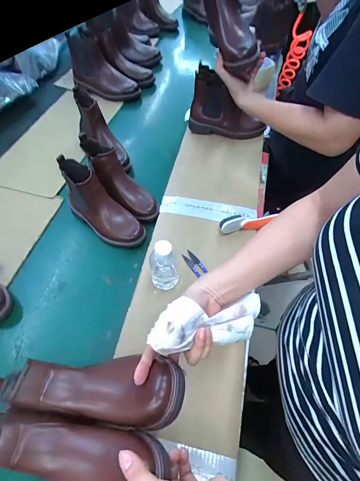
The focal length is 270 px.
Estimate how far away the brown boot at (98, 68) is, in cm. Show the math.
Edges: (67, 36), (129, 101)
Actual size ≈ 31.9 cm
Size in the image = √((129 − 67)² + (101 − 36)²) = 90 px
Distance = focal length × actual size ÷ size in the image = 270 × 31.9 ÷ 90 = 95.7 cm
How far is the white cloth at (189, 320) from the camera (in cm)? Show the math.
Edges: (150, 330), (260, 309)
Actual size ≈ 15.5 cm
Size in the image = √((260 − 150)² + (330 − 309)²) = 112 px
Distance = focal length × actual size ÷ size in the image = 270 × 15.5 ÷ 112 = 37.4 cm
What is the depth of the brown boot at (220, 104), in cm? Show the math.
Edges: (199, 64), (262, 133)
Actual size ≈ 27.3 cm
Size in the image = √((262 − 199)² + (133 − 64)²) = 93 px
Distance = focal length × actual size ÷ size in the image = 270 × 27.3 ÷ 93 = 79.3 cm
